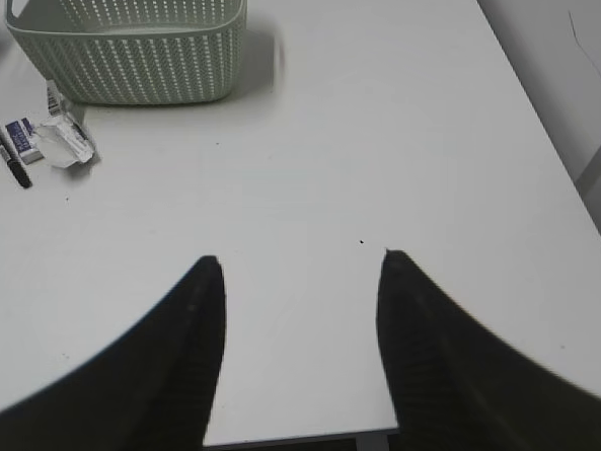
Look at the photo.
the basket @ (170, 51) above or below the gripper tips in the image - above
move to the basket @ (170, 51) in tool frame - left: 10.6 cm, up: 0.5 cm, forward: 33.4 cm
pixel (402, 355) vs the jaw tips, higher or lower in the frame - lower
